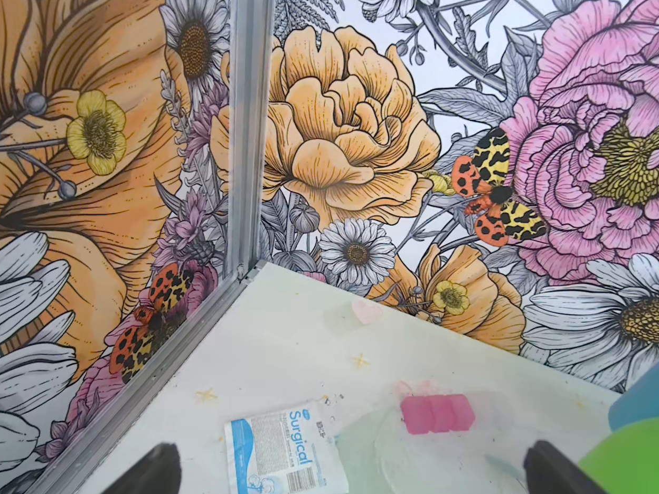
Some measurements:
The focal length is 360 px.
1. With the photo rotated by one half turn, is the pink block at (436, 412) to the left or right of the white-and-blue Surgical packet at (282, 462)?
left
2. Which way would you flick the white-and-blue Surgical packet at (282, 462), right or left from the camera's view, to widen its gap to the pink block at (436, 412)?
left
